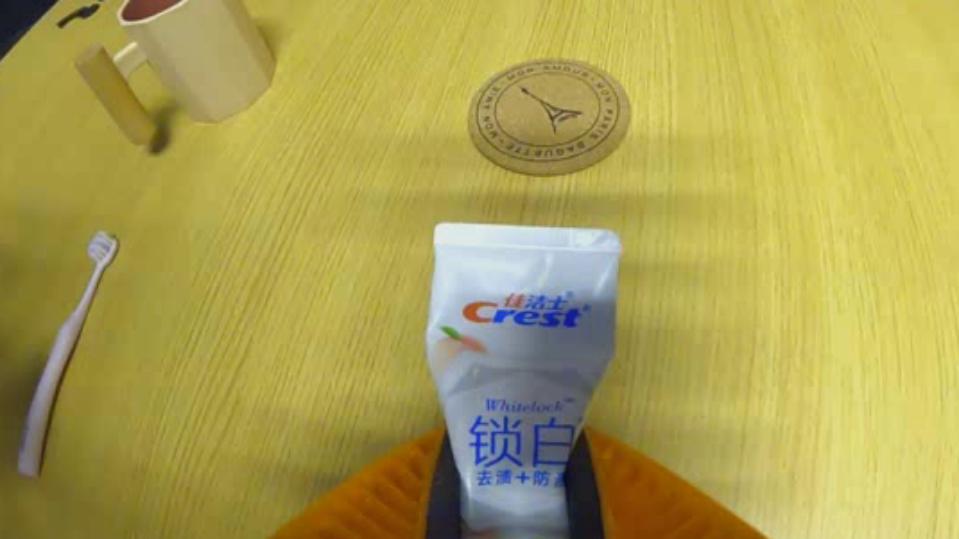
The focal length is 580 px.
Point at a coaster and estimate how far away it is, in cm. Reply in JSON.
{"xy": [549, 111], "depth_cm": 33.0}
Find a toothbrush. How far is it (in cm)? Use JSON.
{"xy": [103, 240], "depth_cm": 30.1}
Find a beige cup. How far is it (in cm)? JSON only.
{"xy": [198, 40], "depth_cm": 31.0}
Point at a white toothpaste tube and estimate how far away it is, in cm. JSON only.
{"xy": [526, 276], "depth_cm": 14.3}
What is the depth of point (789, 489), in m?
0.186
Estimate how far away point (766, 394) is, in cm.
21.5
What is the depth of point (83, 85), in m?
0.421
